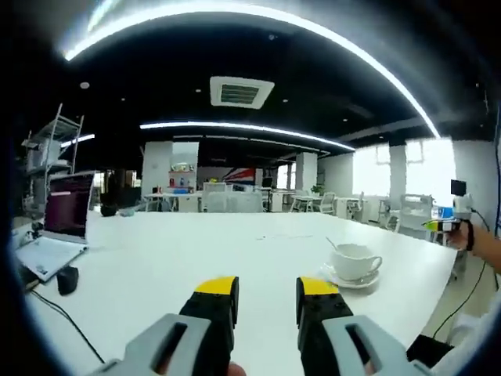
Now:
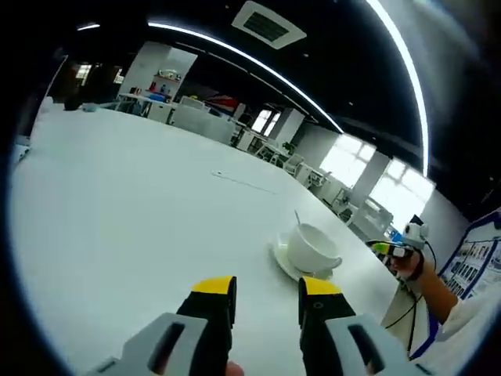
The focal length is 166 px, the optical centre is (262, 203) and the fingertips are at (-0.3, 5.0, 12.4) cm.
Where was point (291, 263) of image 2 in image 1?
[339, 277]
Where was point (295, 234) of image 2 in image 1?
[333, 253]
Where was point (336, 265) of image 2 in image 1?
[378, 265]
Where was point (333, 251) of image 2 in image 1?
[367, 252]
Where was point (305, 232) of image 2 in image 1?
[342, 249]
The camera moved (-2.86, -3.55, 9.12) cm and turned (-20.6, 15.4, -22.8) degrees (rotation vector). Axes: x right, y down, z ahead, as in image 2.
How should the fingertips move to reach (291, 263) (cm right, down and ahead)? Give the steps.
In image 1: (339, 277)
Lens distortion: too large to triangulate
Depth: about 29.1 cm
Right of the camera: about 5.4 cm
Down from the camera: about 11.1 cm
Offset = (right, down, depth) - fingertips = (5.4, 11.1, 29.1) - (-0.3, 5.0, 12.4) = (5.7, 6.1, 16.7) cm
Would closing now pinch that exact spot? no
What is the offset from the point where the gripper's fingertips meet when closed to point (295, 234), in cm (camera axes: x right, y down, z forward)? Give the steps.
In image 1: (333, 253)
Lens distortion: too large to triangulate
Depth: about 28.3 cm
Right of the camera: about 5.8 cm
Down from the camera: about 5.5 cm
Offset = (right, down, depth) - fingertips = (5.8, 5.5, 28.3) - (-0.3, 5.0, 12.4) = (6.1, 0.5, 15.9) cm
Would closing now pinch that exact spot? no
